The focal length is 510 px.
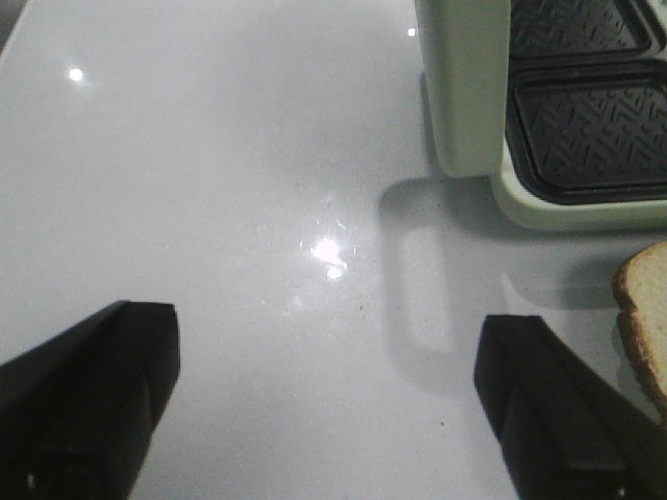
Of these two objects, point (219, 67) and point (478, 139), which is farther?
point (219, 67)

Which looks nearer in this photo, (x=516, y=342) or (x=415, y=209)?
(x=516, y=342)

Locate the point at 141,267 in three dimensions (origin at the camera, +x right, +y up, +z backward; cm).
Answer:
(-14.2, -3.0, -37.8)

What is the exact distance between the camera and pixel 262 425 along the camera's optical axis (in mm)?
308

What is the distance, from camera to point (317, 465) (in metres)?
0.293

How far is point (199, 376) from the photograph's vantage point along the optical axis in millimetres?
328

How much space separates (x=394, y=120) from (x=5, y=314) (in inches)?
13.04

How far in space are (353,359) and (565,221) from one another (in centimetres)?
15.7

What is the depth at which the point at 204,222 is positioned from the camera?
395 millimetres

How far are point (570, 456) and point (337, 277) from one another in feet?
0.954

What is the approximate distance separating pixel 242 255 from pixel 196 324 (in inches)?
2.32

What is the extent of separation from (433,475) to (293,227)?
19.0cm

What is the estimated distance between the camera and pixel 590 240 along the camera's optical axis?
1.179 ft

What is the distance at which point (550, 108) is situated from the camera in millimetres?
357

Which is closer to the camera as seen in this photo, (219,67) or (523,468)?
(523,468)

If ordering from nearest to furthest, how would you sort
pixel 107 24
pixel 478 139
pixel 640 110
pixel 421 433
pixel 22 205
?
pixel 478 139 → pixel 421 433 → pixel 640 110 → pixel 22 205 → pixel 107 24

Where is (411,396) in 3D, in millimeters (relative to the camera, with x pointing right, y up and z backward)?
(46, -102, -310)

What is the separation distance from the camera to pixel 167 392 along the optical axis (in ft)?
0.332

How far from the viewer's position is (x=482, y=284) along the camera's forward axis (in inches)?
13.66

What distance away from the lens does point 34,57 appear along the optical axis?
529mm

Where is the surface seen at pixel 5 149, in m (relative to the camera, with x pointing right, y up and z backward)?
(-0.292, 0.069, -0.458)

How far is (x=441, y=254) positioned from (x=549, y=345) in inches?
10.53

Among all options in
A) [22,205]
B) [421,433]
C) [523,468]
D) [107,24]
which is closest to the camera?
[523,468]
